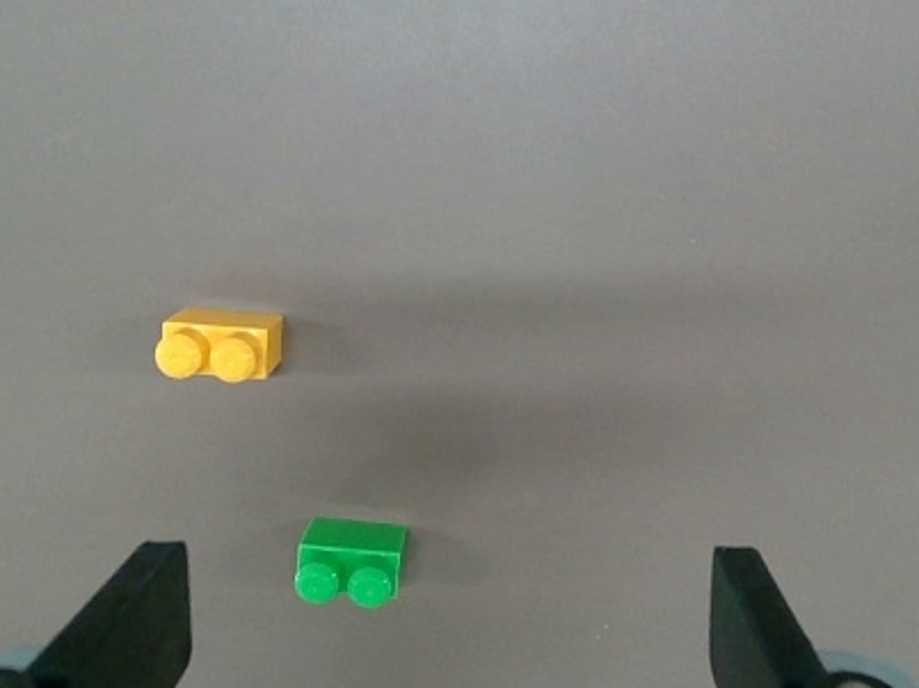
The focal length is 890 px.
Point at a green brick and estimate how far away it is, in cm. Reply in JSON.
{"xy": [348, 554], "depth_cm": 54.4}
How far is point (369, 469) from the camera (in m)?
0.573
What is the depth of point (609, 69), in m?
0.540
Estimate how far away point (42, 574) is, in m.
0.579
